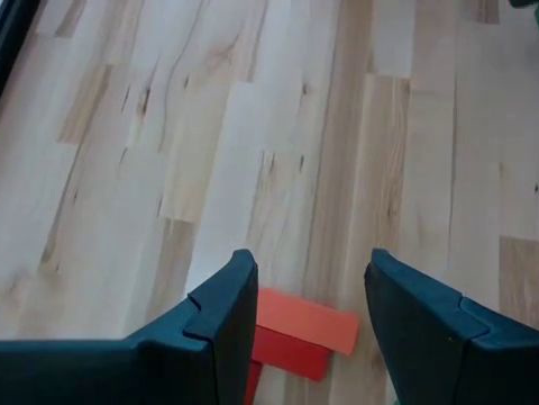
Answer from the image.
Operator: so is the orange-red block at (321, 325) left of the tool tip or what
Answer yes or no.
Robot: no
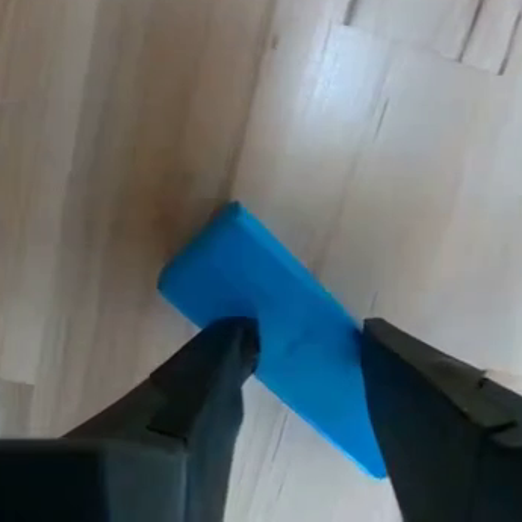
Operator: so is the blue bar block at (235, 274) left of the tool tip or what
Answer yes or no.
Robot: yes
